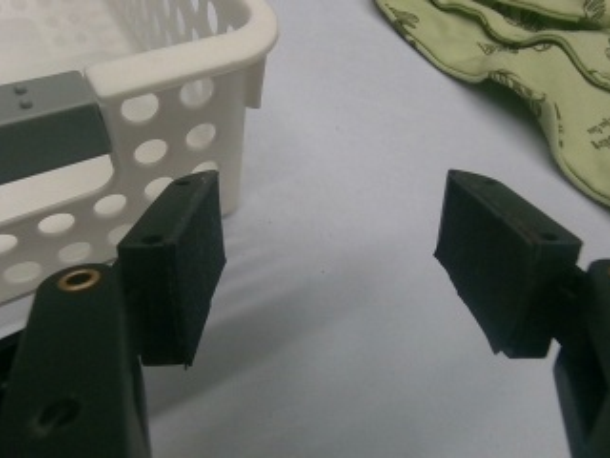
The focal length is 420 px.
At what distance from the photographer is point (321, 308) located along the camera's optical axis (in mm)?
140

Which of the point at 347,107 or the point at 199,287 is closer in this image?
the point at 199,287

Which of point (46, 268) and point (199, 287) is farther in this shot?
point (46, 268)

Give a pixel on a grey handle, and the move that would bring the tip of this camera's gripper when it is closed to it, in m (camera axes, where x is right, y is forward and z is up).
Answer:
[0, 134], offset (-0.058, -0.036, 0.012)

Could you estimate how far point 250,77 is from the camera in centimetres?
10.7

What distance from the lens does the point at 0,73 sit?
18.5cm

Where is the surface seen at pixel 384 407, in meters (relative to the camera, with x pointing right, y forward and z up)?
(0.024, 0.124, -0.054)

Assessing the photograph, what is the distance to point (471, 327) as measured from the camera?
0.143 m

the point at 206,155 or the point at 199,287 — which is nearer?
the point at 199,287

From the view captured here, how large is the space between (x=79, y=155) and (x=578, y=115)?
24.2 cm

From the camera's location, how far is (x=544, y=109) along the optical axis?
0.668 feet

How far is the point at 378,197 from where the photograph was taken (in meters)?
0.173

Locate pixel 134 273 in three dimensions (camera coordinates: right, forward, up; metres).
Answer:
(-0.030, 0.074, -0.008)

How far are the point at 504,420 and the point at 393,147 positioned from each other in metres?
0.119

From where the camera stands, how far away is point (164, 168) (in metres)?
0.116

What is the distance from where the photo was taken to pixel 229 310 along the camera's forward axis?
135 millimetres

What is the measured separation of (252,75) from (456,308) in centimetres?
10.4

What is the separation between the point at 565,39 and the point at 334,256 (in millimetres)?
203
